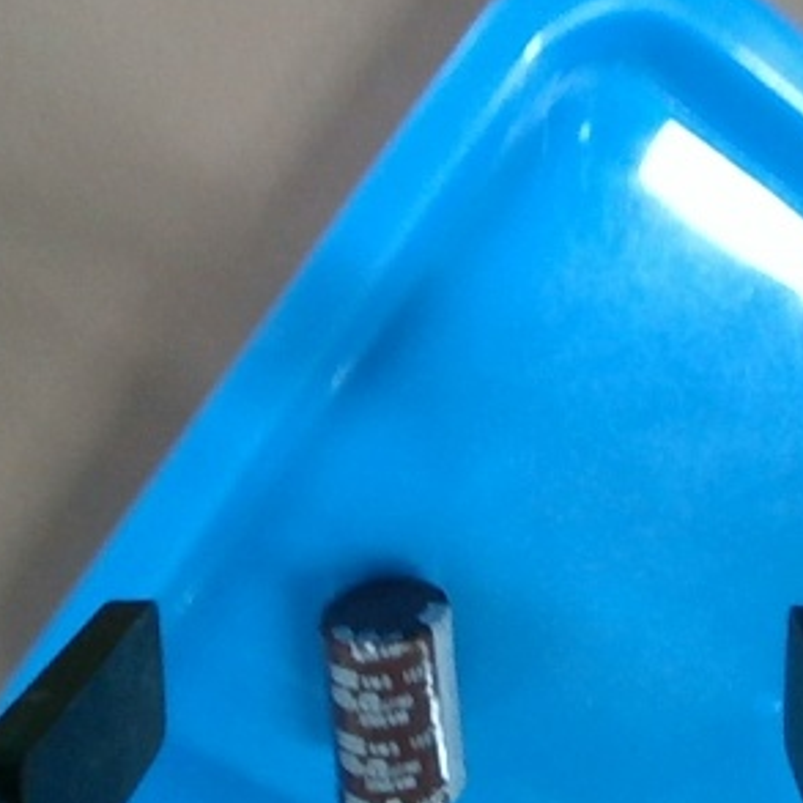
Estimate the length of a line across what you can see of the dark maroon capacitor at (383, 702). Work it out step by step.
Real size ≈ 2.7 cm
Edge pixels: (334, 707), (456, 697)
Apparent size = √((456 - 334)² + (707 - 697)²) = 122 px
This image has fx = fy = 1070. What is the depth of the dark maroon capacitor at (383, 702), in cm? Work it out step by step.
Distance from the camera = focal length × real size / apparent size = 1070 × 2.7 / 122 = 23.7 cm
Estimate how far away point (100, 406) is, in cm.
23.4
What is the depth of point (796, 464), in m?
0.264
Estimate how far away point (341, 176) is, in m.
0.232
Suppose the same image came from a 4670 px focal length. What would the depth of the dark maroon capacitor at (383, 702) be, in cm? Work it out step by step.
Distance from the camera = focal length × real size / apparent size = 4670 × 2.7 / 122 = 103.4 cm
